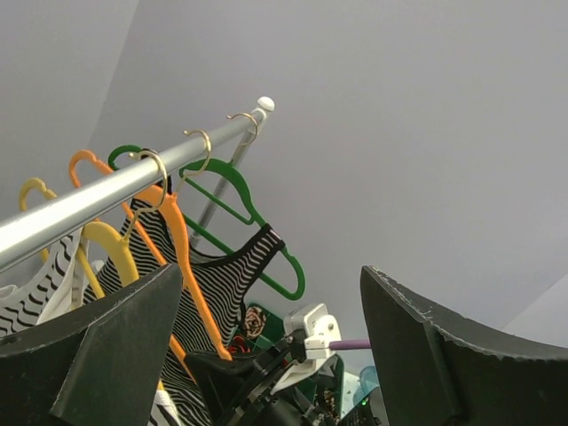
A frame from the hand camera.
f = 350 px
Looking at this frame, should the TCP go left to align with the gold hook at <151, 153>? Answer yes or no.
Yes
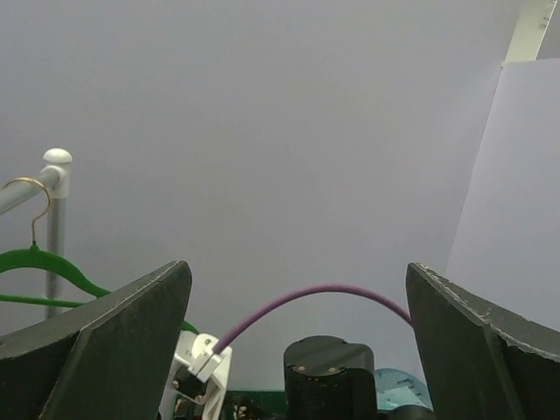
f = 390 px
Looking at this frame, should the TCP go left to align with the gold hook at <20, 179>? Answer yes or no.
Yes
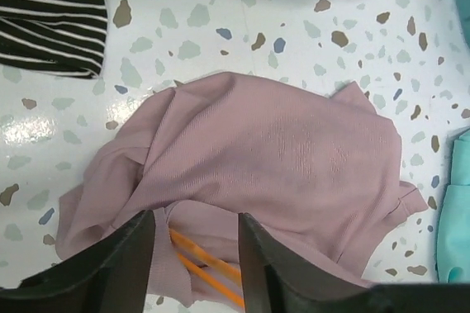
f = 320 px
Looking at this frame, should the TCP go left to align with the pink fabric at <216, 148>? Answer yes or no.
No
